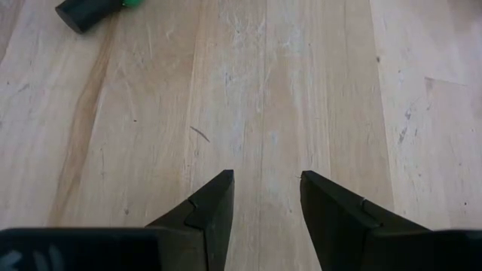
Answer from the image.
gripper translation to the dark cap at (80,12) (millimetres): 97 to the left / 73 up / 47 forward
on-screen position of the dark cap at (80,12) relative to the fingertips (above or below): above
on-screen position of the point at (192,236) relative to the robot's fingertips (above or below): below
